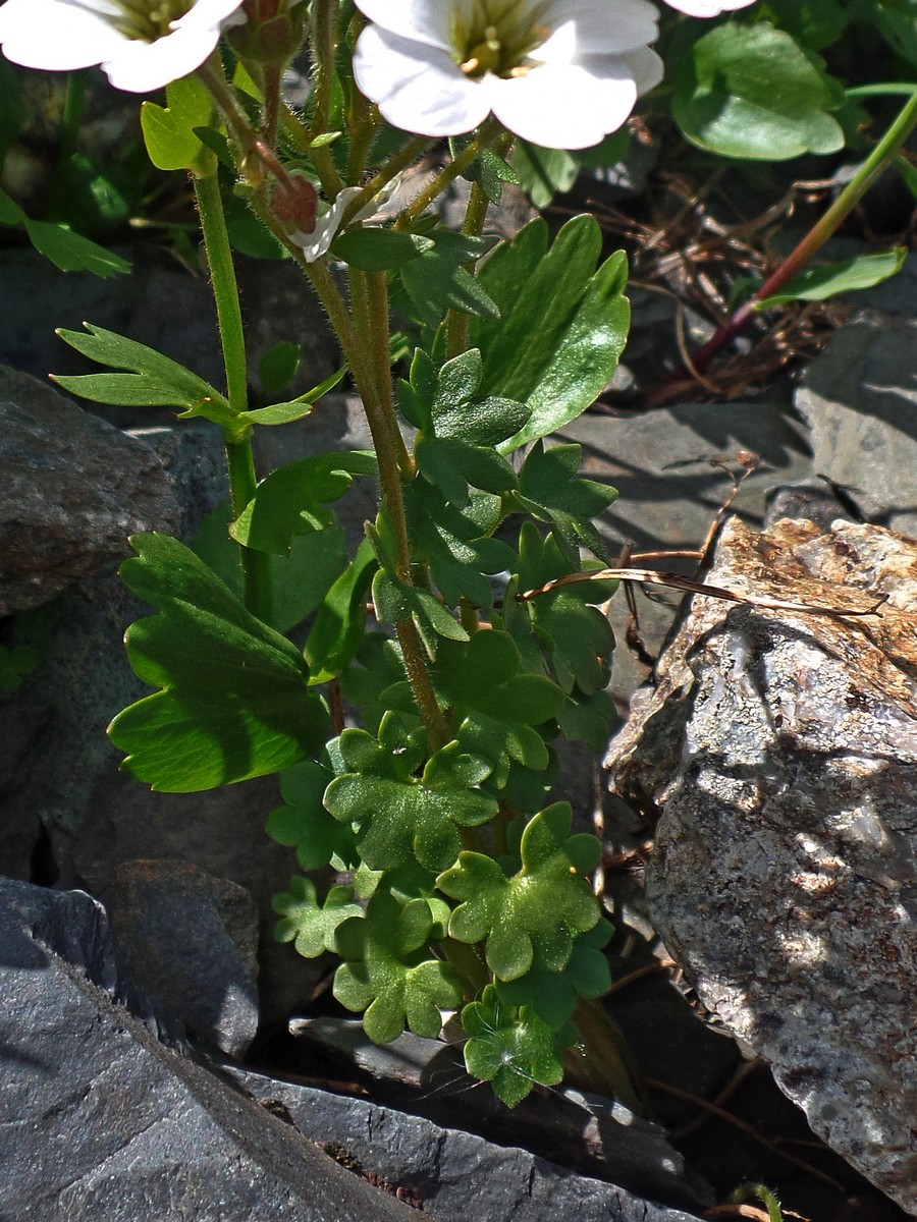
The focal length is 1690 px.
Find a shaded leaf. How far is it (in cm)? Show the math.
Pixel: (209, 680)
Endpoints: (148, 537), (249, 776)
Size in the image = sqrt((249 - 148)^2 + (776 - 537)^2) = 259 px
Real size: about 2.3 cm
Depth = focal length * real size / size in the image = 1690 * 2.3 / 259 = 15.0 cm
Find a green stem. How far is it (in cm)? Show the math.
Pixel: (233, 383)
Endpoints: (212, 173), (259, 617)
Size in the image = sqrt((259 - 212)^2 + (617 - 173)^2) = 446 px
Real size: about 4.0 cm
Depth = focal length * real size / size in the image = 1690 * 4.0 / 446 = 15.2 cm
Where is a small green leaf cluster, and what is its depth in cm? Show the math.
Pixel: (491, 655)
Endpoints: (411, 237), (411, 1029)
Size in the image = 1029 - 237 = 792 px
Real size: about 6.9 cm
Depth = focal length * real size / size in the image = 1690 * 6.9 / 792 = 14.7 cm
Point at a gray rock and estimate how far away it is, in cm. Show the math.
Pixel: (531, 1120)
Endpoints: (292, 1029), (710, 1190)
Size in the image = sqrt((710 - 292)^2 + (1190 - 1029)^2) = 448 px
Real size: about 4.2 cm
Depth = focal length * real size / size in the image = 1690 * 4.2 / 448 = 15.8 cm
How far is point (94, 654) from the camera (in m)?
0.174
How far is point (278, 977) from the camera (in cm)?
17.2
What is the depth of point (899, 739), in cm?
14.4
